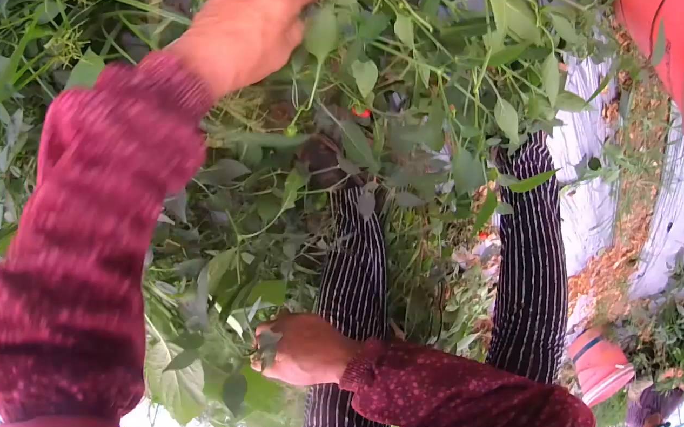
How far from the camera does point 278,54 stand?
0.685 feet

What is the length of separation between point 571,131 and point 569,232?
296 millimetres

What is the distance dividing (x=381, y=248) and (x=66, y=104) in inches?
19.95

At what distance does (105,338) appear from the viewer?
0.149m

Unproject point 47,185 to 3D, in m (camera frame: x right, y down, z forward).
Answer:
(-0.153, -0.010, 0.124)

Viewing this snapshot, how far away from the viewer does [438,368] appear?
256 mm

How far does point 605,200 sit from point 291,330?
78.8 centimetres

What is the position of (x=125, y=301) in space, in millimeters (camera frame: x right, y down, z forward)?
(-122, 55, 158)

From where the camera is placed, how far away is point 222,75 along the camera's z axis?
0.182 m

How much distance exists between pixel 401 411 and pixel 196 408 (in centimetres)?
35.7

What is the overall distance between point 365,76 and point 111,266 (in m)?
0.293

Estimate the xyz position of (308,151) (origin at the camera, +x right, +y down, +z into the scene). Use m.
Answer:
(-0.063, -0.118, 0.631)

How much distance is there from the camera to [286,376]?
0.315 m

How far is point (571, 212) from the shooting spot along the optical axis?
2.084 ft

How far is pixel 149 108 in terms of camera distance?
14.3 centimetres

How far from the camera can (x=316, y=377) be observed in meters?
0.300

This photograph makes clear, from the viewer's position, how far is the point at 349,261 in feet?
1.829

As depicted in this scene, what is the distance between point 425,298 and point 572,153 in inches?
15.73
